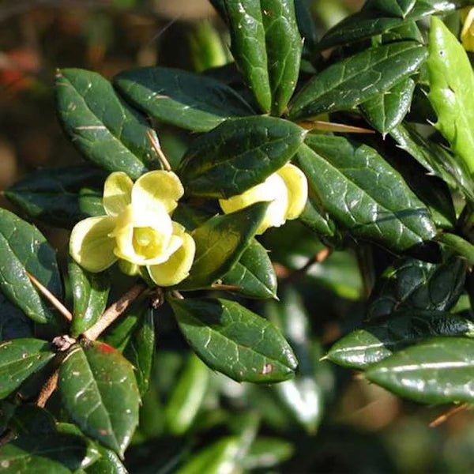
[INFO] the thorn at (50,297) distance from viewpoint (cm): 19
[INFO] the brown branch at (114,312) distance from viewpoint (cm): 20
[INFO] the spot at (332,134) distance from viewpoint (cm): 21
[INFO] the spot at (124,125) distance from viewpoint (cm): 21
